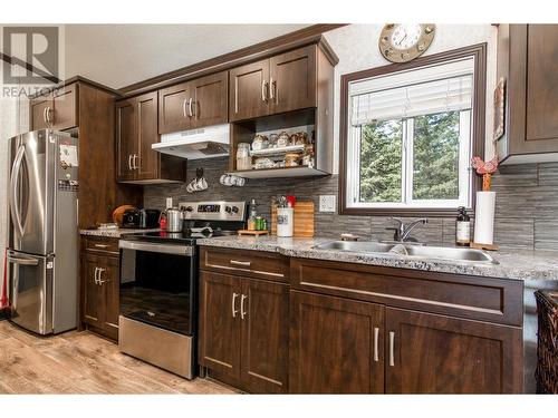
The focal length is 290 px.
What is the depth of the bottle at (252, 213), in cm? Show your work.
Opposite edges: (253, 199), (251, 230)
Real size ≈ 25.4 cm
Apparent size = √((253 - 251)² + (230 - 199)²) = 31 px
Distance = focal length · real size / apparent size = 290 · 25.4 / 31 = 237.6 cm
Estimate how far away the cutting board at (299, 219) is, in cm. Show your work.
Opposite edges: (270, 219), (314, 219)
Real size ≈ 34.2 cm
Apparent size = 314 - 270 = 44 px
Distance = focal length · real size / apparent size = 290 · 34.2 / 44 = 225.4 cm
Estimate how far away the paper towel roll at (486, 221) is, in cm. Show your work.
Opposite edges: (486, 190), (483, 245)
Real size ≈ 30.2 cm
Apparent size = √((486 - 483)² + (245 - 190)²) = 55 px
Distance = focal length · real size / apparent size = 290 · 30.2 / 55 = 159.2 cm
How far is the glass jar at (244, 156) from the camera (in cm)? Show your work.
Opposite edges: (243, 142), (244, 170)
Real size ≈ 21.3 cm
Apparent size = √((244 - 243)² + (170 - 142)²) = 28 px
Distance = focal length · real size / apparent size = 290 · 21.3 / 28 = 220.6 cm
